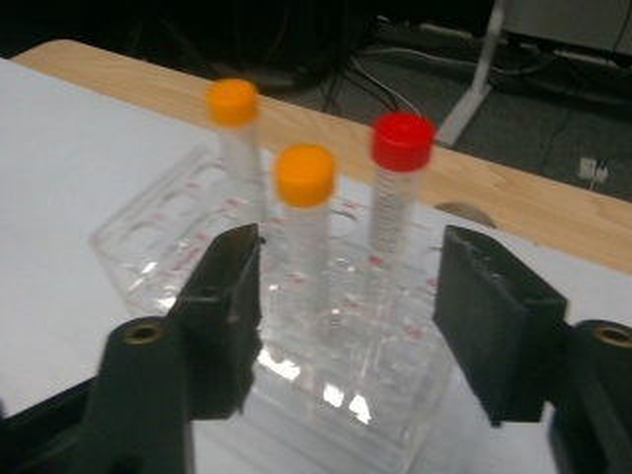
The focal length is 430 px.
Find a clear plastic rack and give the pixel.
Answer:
(157, 245)

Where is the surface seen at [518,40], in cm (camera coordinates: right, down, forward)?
(83.9, -81.6, 178.7)

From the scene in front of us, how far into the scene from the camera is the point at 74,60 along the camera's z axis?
0.50m

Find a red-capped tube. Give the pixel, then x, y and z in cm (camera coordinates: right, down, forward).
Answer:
(401,141), at (2.7, -3.1, 13.8)

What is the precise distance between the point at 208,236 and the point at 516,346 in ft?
0.47

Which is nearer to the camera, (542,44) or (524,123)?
(524,123)

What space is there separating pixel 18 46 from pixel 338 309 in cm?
138.2

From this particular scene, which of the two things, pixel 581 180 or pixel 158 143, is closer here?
pixel 158 143

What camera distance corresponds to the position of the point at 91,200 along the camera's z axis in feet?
1.01

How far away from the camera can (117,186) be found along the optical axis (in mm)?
318

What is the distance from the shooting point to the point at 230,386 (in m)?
0.08

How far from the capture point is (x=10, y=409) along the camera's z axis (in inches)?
8.08

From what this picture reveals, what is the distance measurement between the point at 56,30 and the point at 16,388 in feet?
4.44

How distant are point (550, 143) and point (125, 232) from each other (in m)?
1.51

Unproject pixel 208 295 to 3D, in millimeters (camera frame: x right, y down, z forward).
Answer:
(-18, 10, 73)

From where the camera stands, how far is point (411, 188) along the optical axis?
152mm

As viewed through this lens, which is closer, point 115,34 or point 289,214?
point 289,214

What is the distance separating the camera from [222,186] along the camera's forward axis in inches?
8.26

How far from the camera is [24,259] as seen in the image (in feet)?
0.89
